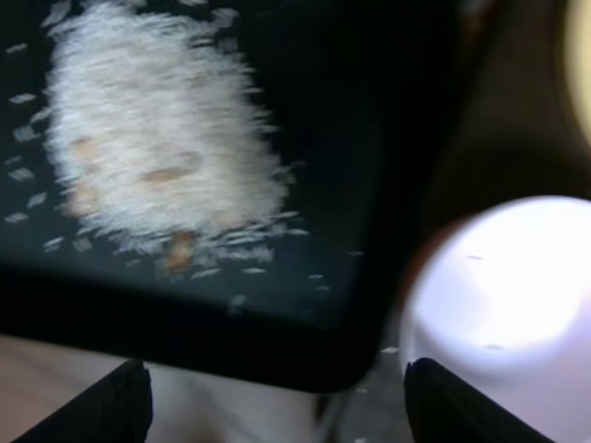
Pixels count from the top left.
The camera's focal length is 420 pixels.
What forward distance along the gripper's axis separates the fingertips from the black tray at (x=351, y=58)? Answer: 5.9 inches
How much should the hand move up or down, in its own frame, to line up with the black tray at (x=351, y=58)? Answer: up 2.3 inches
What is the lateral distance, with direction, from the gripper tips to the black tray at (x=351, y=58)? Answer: right 1.5 inches
